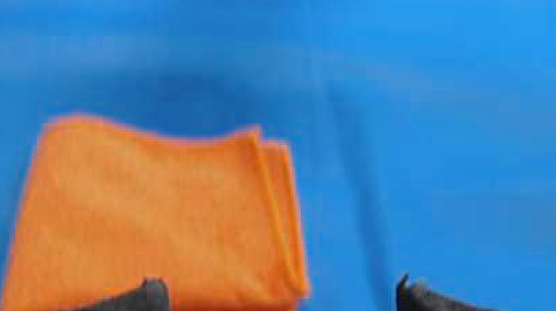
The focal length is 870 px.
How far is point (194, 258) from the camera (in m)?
0.439
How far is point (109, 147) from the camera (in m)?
0.494
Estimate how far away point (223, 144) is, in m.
0.518
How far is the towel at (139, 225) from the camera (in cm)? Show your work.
Physical size ≈ 14.7 cm
Endpoints: (15, 224), (300, 228)
Apparent size = √((300 − 15)² + (228 − 224)²) = 285 px
Depth = focal length × physical size / apparent size = 870 × 14.7 / 285 = 44.9 cm
